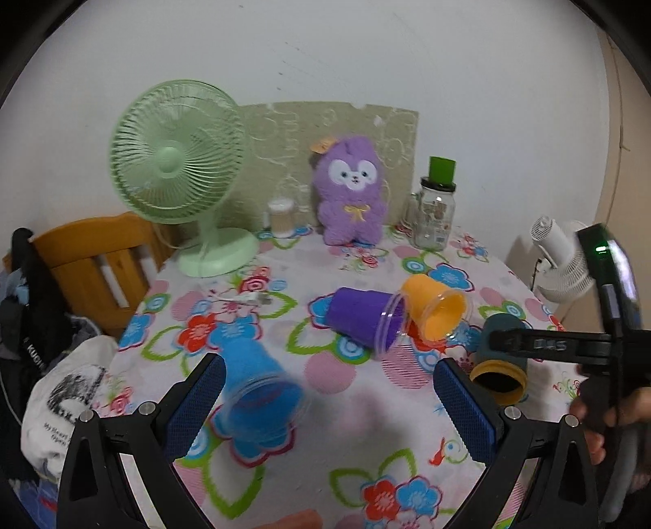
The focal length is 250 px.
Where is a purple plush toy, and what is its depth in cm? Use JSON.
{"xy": [352, 191], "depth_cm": 43.4}
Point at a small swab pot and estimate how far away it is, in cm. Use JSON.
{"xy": [280, 217], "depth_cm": 48.9}
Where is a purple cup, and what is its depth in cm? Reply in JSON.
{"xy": [362, 315], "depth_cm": 24.7}
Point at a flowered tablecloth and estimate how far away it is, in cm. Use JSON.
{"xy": [345, 439], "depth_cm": 19.3}
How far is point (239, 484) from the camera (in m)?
0.151
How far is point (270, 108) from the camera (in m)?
0.401
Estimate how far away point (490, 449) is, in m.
0.054
